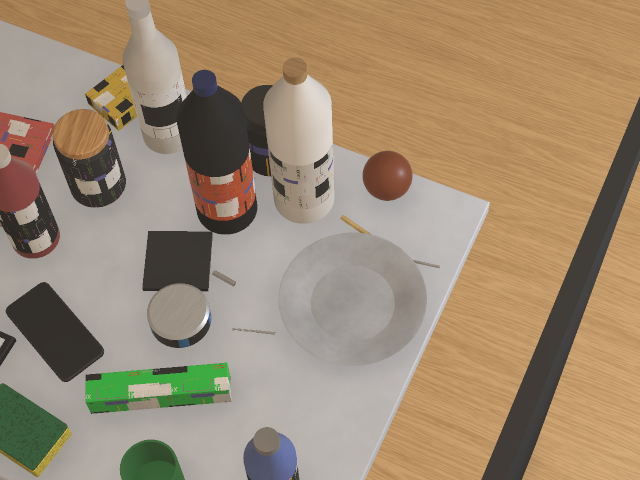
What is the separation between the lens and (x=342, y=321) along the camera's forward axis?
1.706 meters

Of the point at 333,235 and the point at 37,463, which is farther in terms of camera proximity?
the point at 333,235

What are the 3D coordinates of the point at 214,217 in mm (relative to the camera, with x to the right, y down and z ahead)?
(-147, -31, 1741)

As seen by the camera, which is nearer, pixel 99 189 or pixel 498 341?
pixel 99 189

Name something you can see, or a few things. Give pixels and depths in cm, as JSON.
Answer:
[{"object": "plate", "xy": [352, 299], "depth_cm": 172.2}, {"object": "box", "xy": [113, 99], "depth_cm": 186.7}]

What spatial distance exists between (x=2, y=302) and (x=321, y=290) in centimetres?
44.5

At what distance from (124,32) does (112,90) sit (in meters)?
1.215

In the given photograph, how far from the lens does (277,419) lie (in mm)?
1644

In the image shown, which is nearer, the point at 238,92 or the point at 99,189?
the point at 99,189

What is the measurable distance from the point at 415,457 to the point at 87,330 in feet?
3.269

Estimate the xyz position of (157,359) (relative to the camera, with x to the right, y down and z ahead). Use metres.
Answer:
(-0.220, 0.162, 1.690)

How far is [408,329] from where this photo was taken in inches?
66.26

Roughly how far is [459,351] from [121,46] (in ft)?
3.686

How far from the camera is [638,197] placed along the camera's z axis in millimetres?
2782

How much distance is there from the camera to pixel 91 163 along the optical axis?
1704mm

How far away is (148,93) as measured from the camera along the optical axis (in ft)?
5.635

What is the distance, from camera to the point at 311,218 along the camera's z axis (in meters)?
1.776

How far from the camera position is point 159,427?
64.66 inches
